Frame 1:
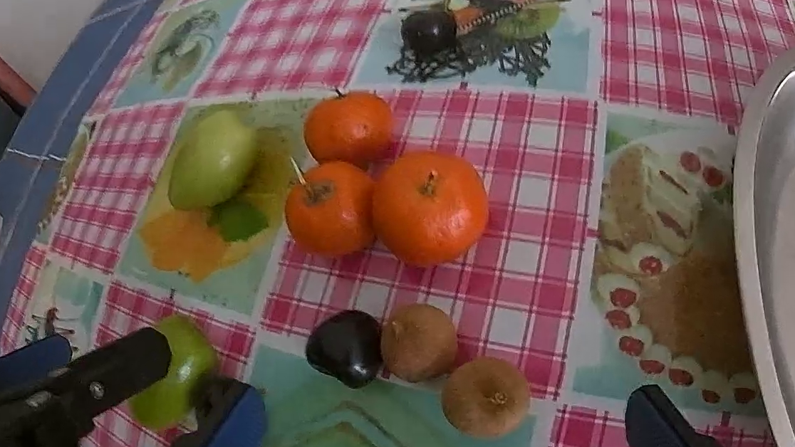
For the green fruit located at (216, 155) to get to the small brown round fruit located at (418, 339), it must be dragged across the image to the right.
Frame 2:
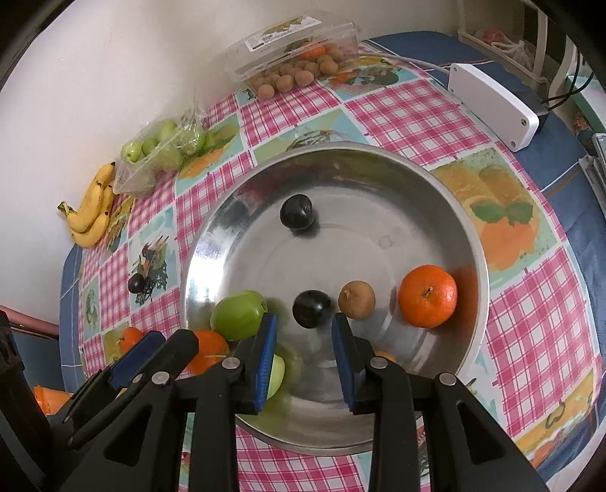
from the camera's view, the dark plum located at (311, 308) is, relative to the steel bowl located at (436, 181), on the left.
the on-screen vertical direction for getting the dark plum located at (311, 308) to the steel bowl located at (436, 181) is up
